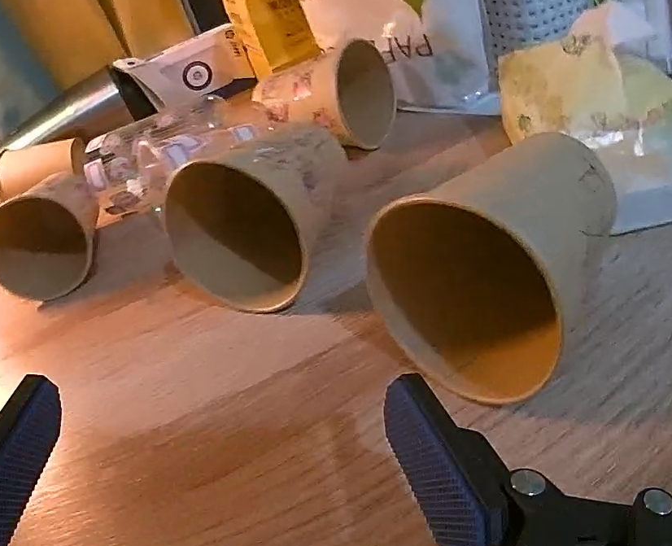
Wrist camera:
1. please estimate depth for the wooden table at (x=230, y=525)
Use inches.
I'd say 5.7 inches.
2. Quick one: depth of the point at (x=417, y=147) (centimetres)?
Estimated at 31.0 centimetres.
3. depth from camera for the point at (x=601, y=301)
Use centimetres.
Somewhere near 17.8 centimetres.
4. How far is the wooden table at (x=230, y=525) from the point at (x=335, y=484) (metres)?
Around 0.036 metres, point to point.
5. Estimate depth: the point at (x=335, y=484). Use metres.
Looks like 0.150 metres.
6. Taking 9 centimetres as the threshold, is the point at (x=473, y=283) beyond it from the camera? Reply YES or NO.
YES.
